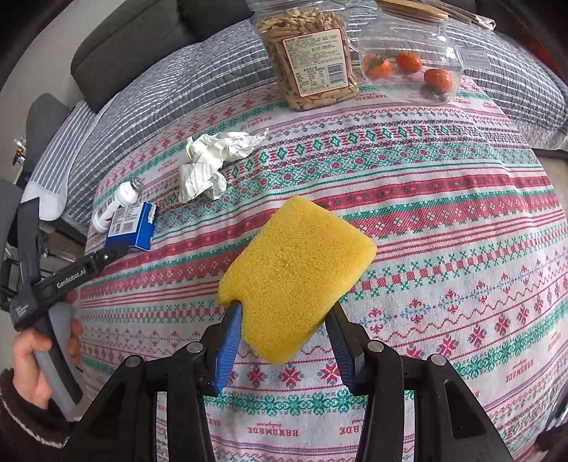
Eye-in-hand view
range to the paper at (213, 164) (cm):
17
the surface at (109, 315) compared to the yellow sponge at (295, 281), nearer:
yellow sponge at (295, 281)
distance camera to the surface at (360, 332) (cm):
8
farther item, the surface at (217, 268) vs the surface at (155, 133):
surface at (155, 133)
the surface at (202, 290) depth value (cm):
19
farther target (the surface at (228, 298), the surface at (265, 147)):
surface at (265, 147)
